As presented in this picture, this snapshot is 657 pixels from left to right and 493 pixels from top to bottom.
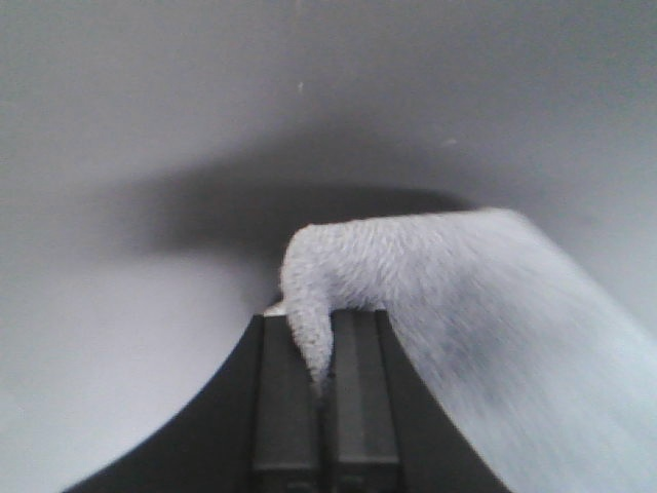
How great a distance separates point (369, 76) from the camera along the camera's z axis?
0.175 metres

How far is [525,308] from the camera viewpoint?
15.2 cm

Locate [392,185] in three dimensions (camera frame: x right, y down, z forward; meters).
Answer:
(0.027, -0.014, 0.180)

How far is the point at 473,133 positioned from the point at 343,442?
13.2cm

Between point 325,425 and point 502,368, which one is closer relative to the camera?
point 325,425

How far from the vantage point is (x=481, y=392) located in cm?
15.1

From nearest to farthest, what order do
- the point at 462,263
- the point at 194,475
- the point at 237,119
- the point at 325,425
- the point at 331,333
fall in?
1. the point at 194,475
2. the point at 325,425
3. the point at 331,333
4. the point at 462,263
5. the point at 237,119

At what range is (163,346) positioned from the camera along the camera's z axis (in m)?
0.180

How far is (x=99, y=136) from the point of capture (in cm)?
17.5

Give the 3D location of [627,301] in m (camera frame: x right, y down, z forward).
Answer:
(0.110, 0.027, 0.182)

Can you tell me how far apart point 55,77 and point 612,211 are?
0.648ft

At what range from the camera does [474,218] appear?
0.161 meters

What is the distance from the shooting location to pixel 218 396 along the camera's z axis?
81 mm

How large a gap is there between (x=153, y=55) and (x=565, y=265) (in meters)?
0.151

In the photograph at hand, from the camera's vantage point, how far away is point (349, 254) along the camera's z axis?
0.439ft

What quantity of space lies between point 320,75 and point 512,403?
12.1 centimetres

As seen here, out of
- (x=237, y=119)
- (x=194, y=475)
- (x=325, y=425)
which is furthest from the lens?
(x=237, y=119)

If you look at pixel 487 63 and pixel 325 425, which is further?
pixel 487 63

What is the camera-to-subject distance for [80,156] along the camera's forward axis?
0.176m

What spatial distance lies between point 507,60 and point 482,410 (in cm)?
11.6

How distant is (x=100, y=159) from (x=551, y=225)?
0.160m

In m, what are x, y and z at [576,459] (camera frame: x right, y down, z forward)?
(0.078, 0.070, 0.154)
